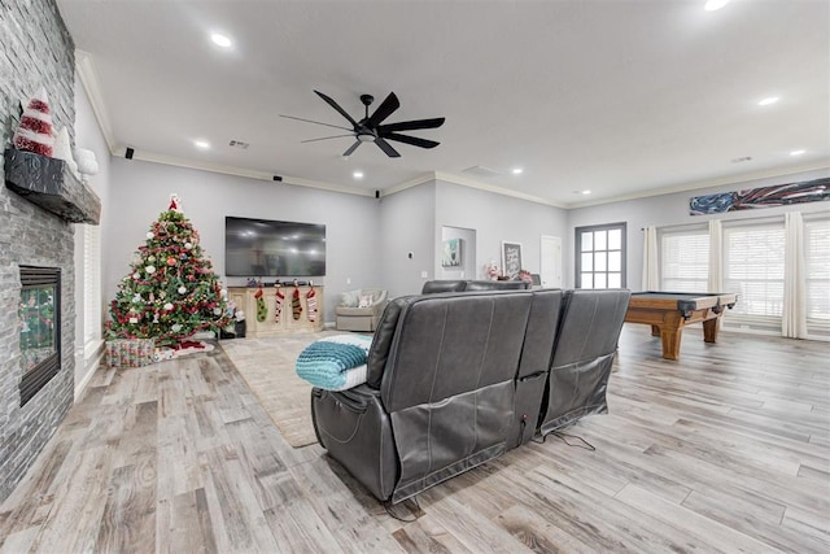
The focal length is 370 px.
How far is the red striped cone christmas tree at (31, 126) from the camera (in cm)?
181.7
